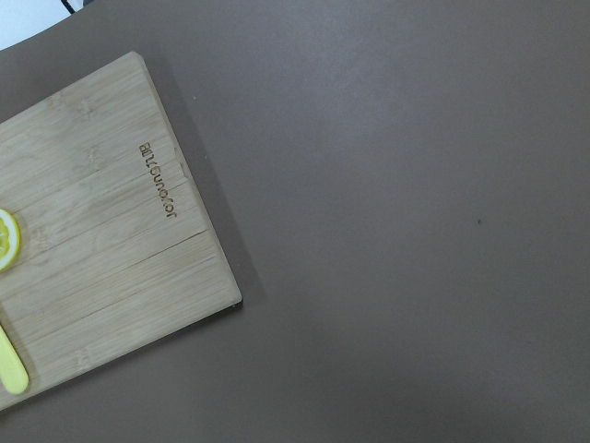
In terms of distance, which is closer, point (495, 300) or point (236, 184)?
point (495, 300)

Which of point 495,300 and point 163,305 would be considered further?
point 163,305

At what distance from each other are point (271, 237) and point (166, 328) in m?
0.11

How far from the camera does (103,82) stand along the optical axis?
0.38 m

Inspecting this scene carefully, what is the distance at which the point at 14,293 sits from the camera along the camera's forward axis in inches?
14.75

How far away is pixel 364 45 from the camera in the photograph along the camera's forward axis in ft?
1.19

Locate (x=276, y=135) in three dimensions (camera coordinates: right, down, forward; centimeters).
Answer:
(-1.7, -7.3, 36.7)

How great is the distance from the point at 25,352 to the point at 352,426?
285 millimetres

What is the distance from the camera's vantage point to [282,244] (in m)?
0.36

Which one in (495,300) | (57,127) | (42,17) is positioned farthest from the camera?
(42,17)

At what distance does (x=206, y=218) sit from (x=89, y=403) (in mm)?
194

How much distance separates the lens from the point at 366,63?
36.0cm

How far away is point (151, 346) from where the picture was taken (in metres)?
0.37

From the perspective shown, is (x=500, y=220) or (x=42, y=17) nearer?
(x=500, y=220)

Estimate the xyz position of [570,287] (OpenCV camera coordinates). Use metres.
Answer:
(0.206, 0.051, 0.319)

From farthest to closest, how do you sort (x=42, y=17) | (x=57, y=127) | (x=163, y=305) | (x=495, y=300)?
(x=42, y=17) → (x=57, y=127) → (x=163, y=305) → (x=495, y=300)

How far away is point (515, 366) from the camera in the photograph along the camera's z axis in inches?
12.61

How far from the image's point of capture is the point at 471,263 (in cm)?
33.2

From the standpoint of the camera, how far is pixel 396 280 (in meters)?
0.34

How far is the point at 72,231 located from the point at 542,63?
16.29 inches

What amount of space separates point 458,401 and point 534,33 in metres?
0.29

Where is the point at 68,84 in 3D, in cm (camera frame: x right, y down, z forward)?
(-21.6, -12.9, 40.4)

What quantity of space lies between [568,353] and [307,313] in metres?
0.20
